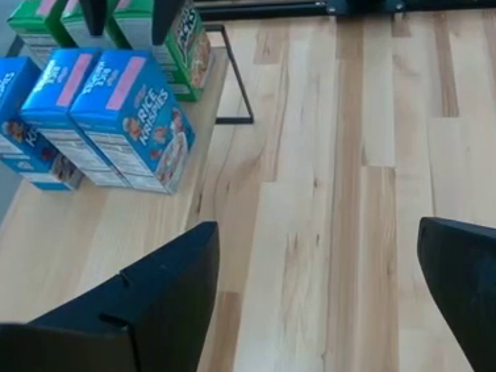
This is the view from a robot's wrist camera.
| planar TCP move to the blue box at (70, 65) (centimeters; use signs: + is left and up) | +18, +1 |
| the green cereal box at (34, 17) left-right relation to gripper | left |
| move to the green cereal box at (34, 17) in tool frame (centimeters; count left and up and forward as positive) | +24, +5, +32 |
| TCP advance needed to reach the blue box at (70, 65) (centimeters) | 26 |
